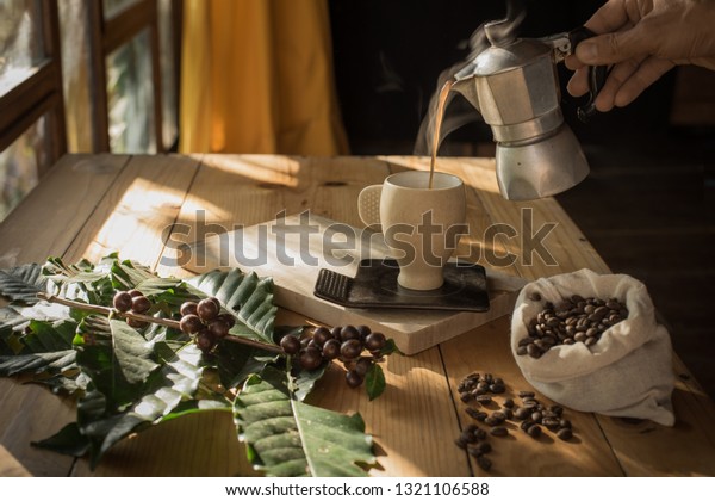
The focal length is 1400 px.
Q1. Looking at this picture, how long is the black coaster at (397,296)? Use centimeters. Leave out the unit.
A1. 13.8

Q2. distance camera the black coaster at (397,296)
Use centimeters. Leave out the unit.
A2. 112.6

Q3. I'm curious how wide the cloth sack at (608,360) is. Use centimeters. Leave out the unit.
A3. 10.0

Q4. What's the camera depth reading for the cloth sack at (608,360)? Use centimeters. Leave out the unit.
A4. 98.0

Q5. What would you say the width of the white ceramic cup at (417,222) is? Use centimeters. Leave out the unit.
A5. 8.1

